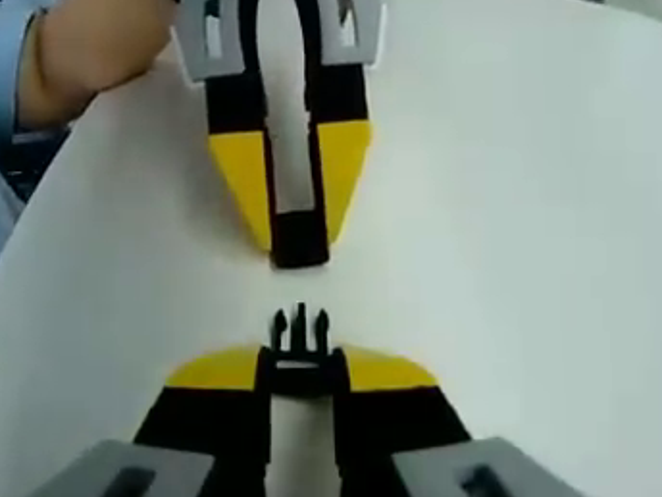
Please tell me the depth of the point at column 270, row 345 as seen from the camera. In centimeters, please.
14.1 cm
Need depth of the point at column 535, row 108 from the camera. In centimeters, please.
25.5 cm
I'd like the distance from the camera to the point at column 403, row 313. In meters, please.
0.152 m
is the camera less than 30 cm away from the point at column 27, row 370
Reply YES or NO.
YES
